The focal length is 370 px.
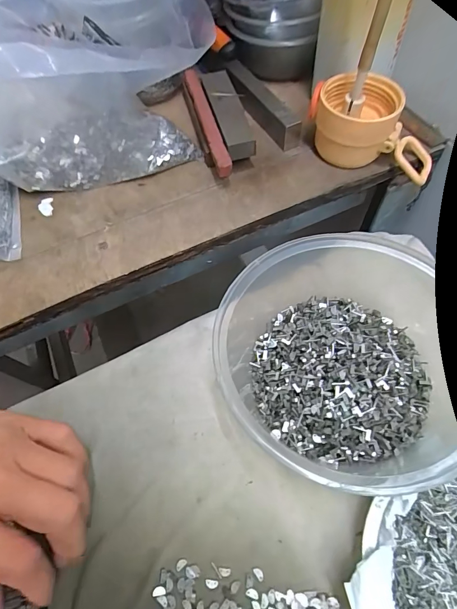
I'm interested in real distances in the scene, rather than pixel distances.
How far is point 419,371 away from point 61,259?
266 millimetres

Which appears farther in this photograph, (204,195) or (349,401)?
(204,195)

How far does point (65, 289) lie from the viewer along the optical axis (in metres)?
0.269

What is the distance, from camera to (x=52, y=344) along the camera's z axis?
330 millimetres

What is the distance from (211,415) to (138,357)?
7.3 cm

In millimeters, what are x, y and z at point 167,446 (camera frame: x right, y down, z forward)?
(-39, 91, 234)

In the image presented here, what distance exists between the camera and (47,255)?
0.289 meters

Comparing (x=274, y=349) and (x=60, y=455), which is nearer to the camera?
(x=60, y=455)

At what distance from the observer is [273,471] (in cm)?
22.3

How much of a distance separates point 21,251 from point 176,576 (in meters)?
0.250

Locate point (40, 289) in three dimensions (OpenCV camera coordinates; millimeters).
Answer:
(-140, -11, 271)

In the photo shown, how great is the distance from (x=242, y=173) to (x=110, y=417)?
0.741ft

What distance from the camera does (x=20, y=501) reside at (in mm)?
170

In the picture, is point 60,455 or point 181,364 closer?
point 60,455

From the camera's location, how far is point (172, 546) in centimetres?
20.5

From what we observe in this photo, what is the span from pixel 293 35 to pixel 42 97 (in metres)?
0.231

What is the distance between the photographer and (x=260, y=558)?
0.657 feet

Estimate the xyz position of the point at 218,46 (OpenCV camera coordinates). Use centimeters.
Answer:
(-1.0, -25.6, 36.3)

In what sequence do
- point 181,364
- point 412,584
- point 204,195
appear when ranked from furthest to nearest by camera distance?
point 204,195, point 181,364, point 412,584

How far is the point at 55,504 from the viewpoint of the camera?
17.4cm

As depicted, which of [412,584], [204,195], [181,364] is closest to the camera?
[412,584]

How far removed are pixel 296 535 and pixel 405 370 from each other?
0.114 metres

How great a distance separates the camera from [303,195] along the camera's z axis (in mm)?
299
